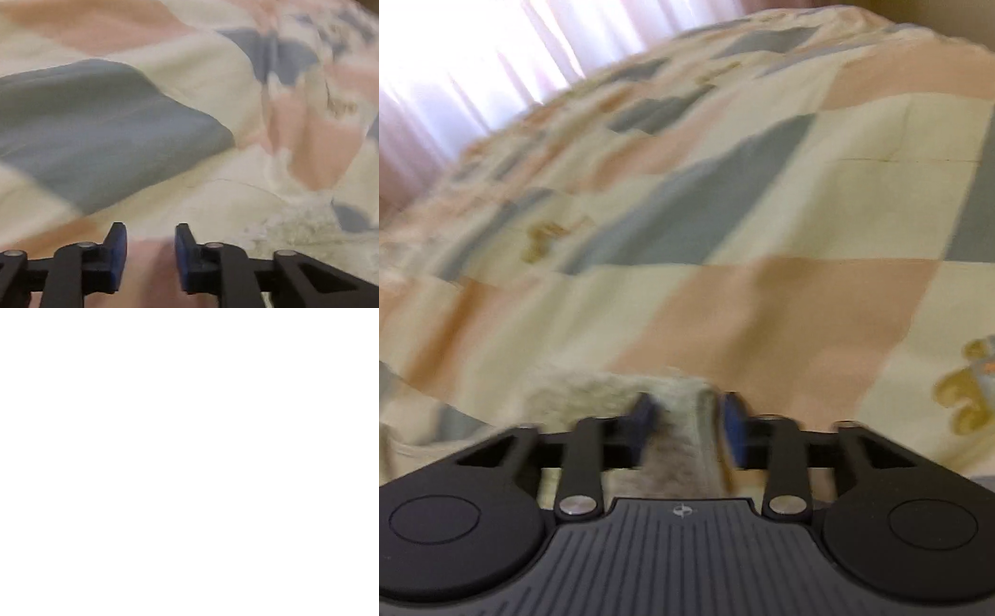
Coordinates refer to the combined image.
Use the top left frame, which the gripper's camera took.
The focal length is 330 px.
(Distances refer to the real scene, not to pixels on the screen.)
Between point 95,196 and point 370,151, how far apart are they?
1.093 feet

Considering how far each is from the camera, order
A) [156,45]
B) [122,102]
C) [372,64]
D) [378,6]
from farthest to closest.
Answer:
[378,6] → [372,64] → [156,45] → [122,102]

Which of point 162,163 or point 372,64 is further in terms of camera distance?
point 372,64

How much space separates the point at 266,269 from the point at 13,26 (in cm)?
27.5

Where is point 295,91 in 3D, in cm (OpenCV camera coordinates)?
(11.9, -6.9, 35.3)

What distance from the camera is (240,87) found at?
30.3 cm

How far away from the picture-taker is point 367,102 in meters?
0.47

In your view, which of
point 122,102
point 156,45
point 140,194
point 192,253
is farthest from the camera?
point 156,45

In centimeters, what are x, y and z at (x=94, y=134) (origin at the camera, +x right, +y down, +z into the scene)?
(-6.2, -1.3, 21.2)

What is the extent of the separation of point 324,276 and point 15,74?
232 millimetres

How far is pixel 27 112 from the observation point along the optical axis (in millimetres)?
204

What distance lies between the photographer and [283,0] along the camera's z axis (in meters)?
0.62

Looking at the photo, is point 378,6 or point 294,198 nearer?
point 294,198

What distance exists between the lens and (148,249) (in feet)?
0.57

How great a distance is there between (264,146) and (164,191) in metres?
0.10

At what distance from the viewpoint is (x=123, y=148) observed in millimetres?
213

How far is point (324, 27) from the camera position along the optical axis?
25.67 inches

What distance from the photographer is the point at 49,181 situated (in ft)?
0.59

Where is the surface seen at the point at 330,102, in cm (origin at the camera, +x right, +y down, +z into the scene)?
(18.4, -6.6, 40.2)

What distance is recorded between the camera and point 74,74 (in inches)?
9.18

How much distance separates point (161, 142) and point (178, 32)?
0.471ft

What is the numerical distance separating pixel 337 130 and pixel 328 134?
0.082 ft

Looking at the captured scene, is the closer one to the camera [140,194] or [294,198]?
[140,194]
